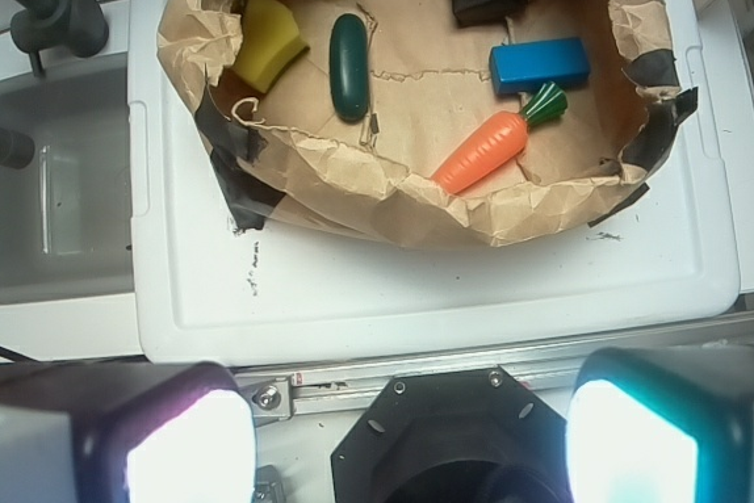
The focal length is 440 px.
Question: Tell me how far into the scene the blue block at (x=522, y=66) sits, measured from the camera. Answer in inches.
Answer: 11.7

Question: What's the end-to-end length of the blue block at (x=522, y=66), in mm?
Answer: 68

